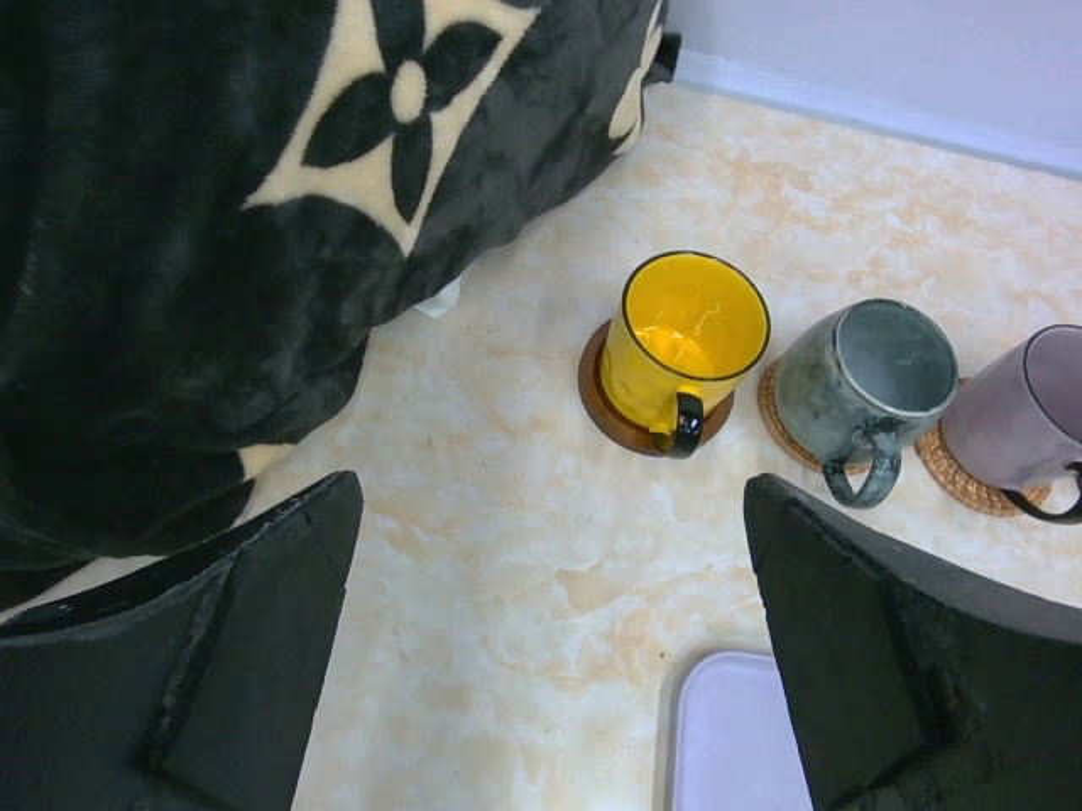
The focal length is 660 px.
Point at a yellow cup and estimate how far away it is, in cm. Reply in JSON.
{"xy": [688, 330], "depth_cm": 45.8}
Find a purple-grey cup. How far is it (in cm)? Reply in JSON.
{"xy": [1011, 423], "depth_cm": 40.5}
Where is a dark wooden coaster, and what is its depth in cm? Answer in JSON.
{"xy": [629, 435], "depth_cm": 43.6}
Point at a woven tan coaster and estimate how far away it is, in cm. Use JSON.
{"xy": [974, 494], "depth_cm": 45.7}
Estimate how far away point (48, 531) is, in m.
0.263
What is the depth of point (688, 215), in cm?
53.5
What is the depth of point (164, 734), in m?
0.076
